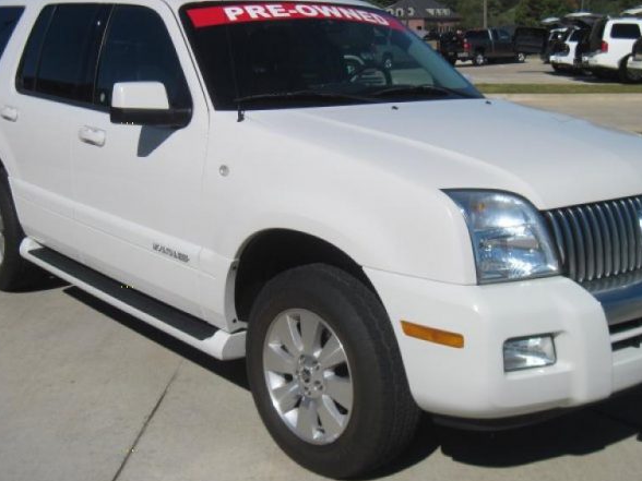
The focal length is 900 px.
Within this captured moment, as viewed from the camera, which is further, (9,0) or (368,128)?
(9,0)

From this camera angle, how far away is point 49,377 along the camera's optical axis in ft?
15.4

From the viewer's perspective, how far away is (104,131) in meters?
4.59

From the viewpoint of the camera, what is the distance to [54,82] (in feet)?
17.1

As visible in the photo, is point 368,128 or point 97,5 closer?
point 368,128

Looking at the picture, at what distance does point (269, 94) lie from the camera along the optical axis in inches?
163

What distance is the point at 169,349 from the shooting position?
201 inches

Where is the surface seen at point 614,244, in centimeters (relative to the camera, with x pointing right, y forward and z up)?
(109, 332, -2)

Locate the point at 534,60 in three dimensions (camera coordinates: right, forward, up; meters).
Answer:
(10.86, 45.44, 9.16)

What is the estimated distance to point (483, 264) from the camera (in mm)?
3043

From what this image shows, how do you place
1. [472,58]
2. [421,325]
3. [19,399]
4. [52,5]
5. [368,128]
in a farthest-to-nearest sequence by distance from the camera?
[472,58], [52,5], [19,399], [368,128], [421,325]

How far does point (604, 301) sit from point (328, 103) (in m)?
1.62

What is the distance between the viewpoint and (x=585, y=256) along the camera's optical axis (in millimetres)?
3232

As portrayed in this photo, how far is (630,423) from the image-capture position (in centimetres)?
405

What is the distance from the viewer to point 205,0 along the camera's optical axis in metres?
4.43

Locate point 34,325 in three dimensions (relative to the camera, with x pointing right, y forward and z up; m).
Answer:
(-1.75, 5.52, -0.52)

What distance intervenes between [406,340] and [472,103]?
179 cm

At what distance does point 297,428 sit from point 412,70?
2.12 m

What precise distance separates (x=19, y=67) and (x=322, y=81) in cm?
227

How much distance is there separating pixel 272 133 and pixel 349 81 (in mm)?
926

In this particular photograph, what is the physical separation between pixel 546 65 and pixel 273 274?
36.2m

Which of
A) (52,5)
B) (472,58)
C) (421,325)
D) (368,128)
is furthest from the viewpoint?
(472,58)

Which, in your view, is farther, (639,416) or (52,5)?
(52,5)
